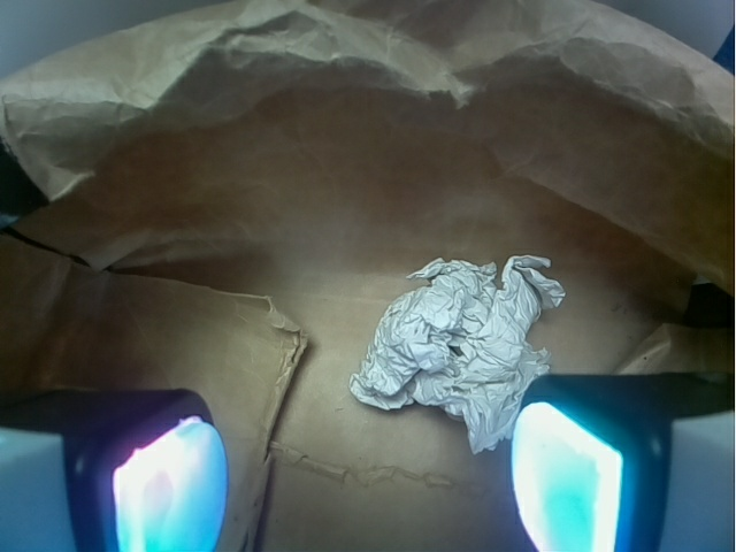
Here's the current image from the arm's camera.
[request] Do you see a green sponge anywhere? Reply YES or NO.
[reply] NO
[request] Could you estimate how far the brown paper bag at (345, 173) is from the camera? (Unit: inches) Round it.
[reply] 5
